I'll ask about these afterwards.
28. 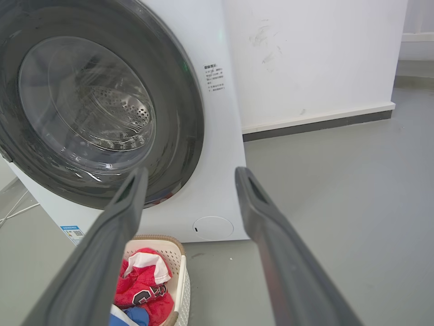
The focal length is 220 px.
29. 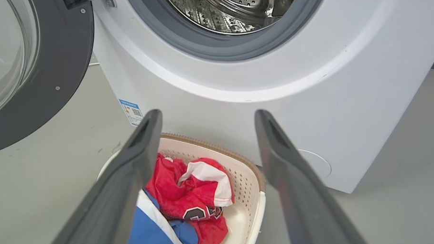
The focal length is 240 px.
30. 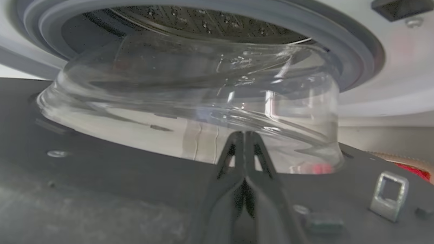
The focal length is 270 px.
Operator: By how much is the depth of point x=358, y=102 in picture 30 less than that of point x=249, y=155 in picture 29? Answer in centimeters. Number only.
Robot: 23.9
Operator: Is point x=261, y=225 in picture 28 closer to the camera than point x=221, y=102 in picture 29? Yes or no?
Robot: Yes.
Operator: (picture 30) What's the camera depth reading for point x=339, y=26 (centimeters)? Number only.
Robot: 15.6
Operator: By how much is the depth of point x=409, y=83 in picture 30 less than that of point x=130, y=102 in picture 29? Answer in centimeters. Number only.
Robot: 38.3
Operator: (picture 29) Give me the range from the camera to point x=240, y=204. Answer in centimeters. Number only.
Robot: 54.7
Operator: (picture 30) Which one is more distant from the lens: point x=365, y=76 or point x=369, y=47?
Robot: point x=365, y=76
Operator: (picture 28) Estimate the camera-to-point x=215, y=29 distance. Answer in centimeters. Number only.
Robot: 34.8
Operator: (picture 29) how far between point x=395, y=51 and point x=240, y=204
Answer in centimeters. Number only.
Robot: 41.0
